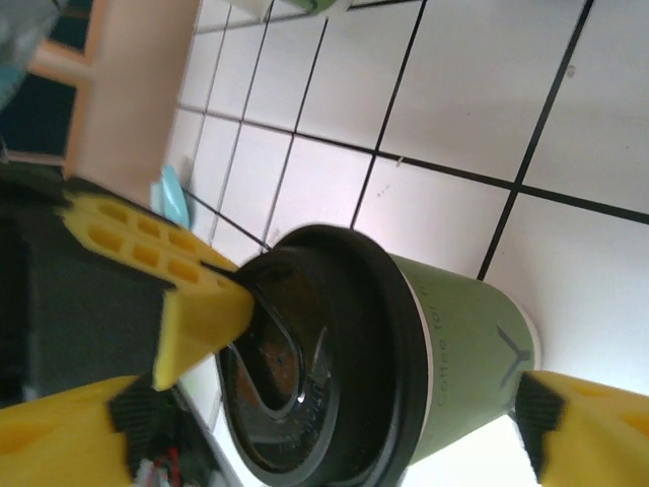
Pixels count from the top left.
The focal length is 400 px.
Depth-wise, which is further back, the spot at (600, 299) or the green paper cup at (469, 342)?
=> spot at (600, 299)
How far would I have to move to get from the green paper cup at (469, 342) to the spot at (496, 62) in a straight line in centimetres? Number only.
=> 15.8
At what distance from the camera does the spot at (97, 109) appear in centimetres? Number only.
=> 57.2
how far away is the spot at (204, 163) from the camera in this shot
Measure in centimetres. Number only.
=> 47.1
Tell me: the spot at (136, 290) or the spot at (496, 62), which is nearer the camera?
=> spot at (136, 290)
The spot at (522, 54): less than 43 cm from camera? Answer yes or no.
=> Yes
